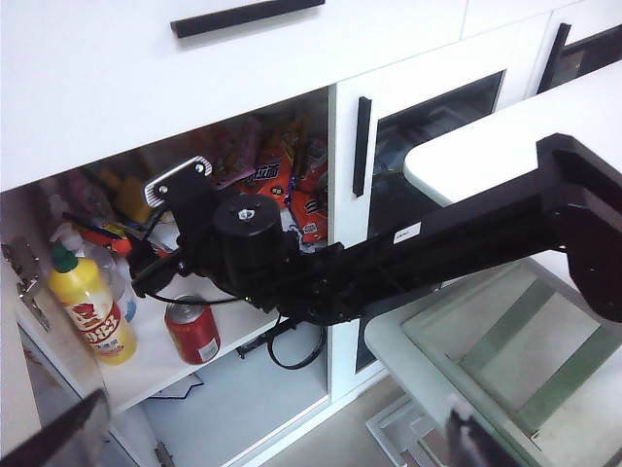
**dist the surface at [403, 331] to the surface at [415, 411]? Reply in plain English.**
It's about 37 cm.

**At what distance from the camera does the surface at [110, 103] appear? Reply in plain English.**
Its depth is about 38 cm.

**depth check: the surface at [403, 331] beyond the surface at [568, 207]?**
yep

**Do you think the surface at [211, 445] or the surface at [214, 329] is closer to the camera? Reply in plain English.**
Should be the surface at [214, 329].

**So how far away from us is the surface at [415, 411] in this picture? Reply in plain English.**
110 cm or so.

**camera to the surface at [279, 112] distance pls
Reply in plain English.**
The surface at [279, 112] sits about 96 cm away.

